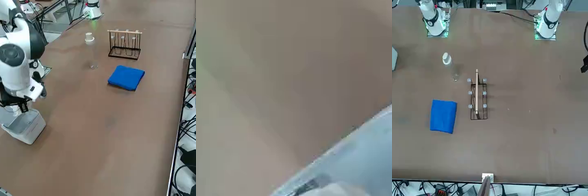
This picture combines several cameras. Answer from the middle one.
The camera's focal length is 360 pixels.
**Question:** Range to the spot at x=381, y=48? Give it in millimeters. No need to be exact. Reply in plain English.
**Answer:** Approximately 297 mm.

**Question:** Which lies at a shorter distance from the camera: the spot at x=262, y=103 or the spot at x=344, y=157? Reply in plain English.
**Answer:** The spot at x=344, y=157 is nearer the lens.

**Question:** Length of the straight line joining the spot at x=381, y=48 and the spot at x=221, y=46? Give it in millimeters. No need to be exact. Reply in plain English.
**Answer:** About 175 mm, straight-line.

